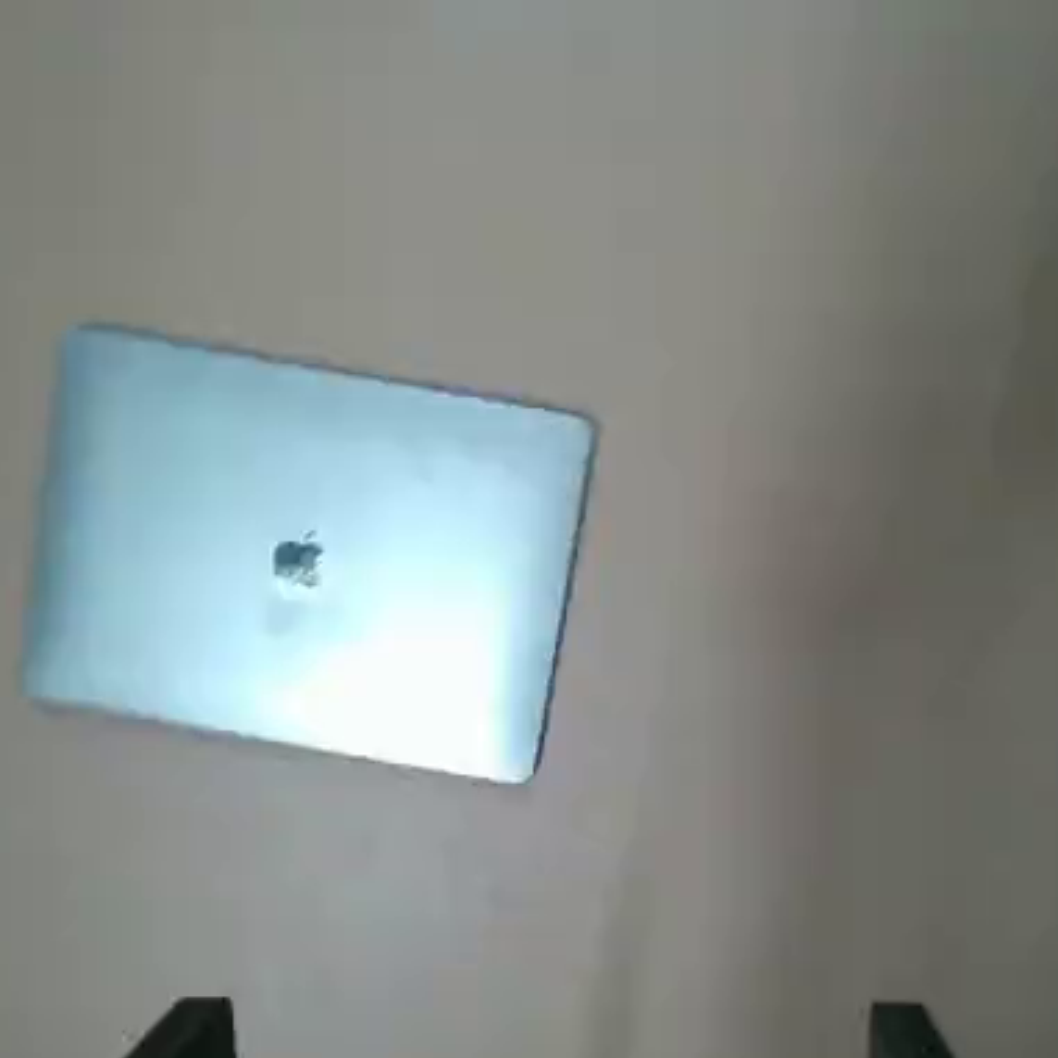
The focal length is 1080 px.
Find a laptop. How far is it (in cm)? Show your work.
Position in the image: (317, 556)
Endpoints: (43, 508), (565, 601)
Apparent span = √((565 - 43)² + (601 - 508)²) = 530 px
Physical span ≈ 30.2 cm
Distance = focal length × physical span / apparent span = 1080 × 30.2 / 530 = 61.5 cm
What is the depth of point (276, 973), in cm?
63.3
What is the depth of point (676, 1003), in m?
0.635
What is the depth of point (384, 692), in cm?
61.7
